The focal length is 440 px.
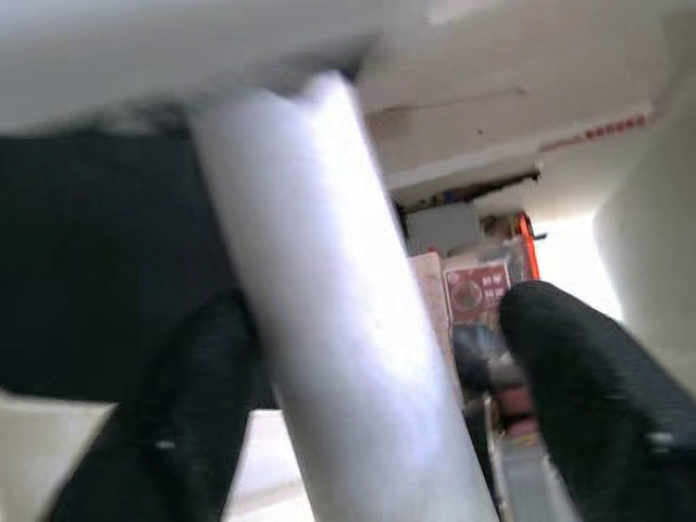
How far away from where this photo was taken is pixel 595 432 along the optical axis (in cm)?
6.7

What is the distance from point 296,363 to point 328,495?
2.6 cm

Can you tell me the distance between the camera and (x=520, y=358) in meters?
0.089

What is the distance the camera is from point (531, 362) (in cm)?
8.6

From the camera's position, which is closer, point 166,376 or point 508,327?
point 166,376

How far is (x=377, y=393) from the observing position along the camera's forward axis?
0.265ft

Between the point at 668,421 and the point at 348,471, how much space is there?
0.169 feet

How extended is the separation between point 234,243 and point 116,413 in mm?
36

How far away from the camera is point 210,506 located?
0.220ft

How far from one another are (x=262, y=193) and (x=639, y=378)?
2.62 inches

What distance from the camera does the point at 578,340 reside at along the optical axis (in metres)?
0.074

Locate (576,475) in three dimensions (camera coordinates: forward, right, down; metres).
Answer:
(0.072, 0.037, 0.036)

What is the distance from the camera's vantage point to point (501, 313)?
98mm

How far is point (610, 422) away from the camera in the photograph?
6.3 cm

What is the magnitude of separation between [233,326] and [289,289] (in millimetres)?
13

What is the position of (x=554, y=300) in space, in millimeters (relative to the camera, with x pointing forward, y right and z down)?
(86, 40, 9)

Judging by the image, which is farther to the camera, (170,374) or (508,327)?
(508,327)

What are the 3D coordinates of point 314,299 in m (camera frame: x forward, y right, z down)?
(0.083, -0.006, 0.008)

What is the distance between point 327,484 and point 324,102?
0.072 meters

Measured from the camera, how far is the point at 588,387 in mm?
68
